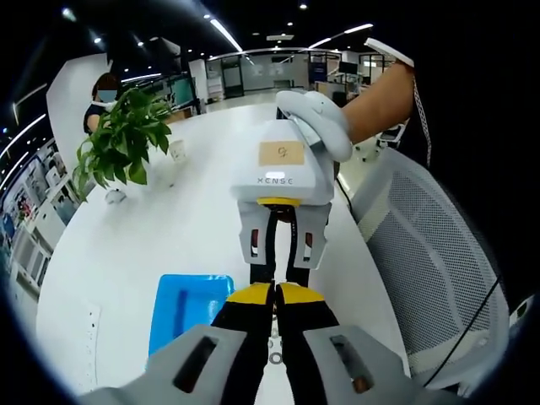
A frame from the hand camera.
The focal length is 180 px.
(1) Would cropping away the left half of this picture keep the potted plant in view?
Solution: no
(2) Scanning the photo from its right edge to its left, does the centre come after or before the potted plant?
Solution: before
